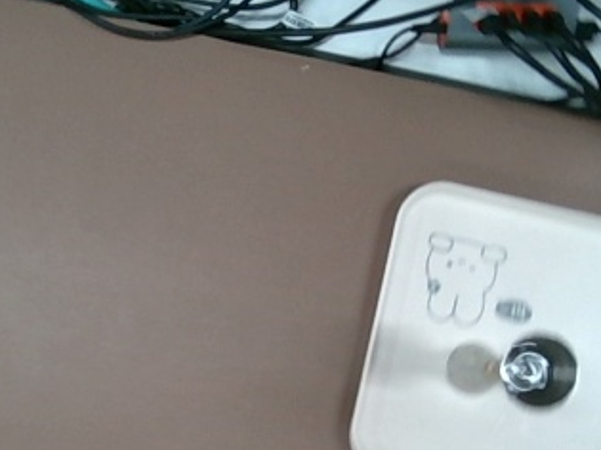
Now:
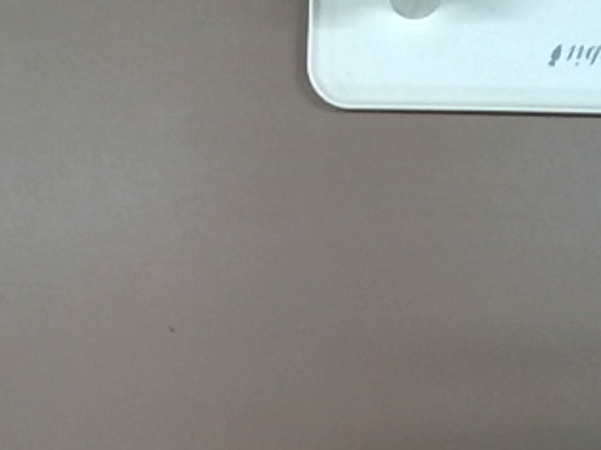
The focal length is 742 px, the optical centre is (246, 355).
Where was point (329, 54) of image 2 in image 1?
[375, 412]
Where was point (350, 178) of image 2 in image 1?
out of view
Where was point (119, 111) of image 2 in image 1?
[140, 426]
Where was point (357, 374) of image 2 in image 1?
out of view
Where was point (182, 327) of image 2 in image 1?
out of view
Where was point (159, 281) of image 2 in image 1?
out of view
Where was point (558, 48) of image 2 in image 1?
out of view
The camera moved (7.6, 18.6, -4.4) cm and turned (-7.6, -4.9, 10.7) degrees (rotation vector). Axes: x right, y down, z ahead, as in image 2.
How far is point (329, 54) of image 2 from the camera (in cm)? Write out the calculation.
Match in image 1: (375, 412)
Lens distortion: small
Corrected for the turn = (375, 412) rotated by (7.6, 4.9, -10.7) degrees = (441, 283)
Disparity in y = 283 − 54 = 229 px
Pixels from centre = 283 − 355 = -72 px
Depth = (focal length × move down − pixels from centre × move ahead) ÷ disparity = (742 × 18.6 − (-72) × (-4.4)) ÷ 229 = (13801.2 − 316.8) ÷ 229 = 13484.4 ÷ 229 = 58.9 cm
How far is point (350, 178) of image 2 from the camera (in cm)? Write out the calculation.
Match in image 1: out of view, so can't triangulate
Depth ≈ 59.8 cm
